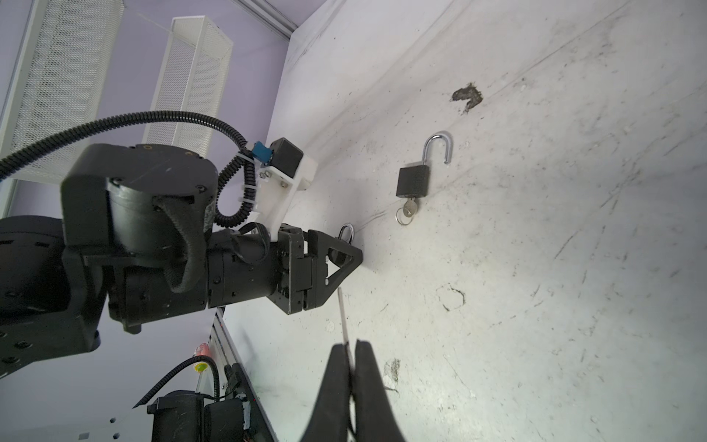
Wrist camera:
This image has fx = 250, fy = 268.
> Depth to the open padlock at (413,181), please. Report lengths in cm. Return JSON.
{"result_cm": 24.3}
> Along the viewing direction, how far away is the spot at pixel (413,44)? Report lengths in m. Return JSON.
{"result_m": 0.296}
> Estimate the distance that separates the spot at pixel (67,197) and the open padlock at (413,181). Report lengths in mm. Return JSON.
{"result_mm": 236}
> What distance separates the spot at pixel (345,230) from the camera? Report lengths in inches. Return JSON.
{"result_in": 12.7}
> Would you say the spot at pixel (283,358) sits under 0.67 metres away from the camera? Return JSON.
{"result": true}
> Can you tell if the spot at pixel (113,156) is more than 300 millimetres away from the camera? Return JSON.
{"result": false}
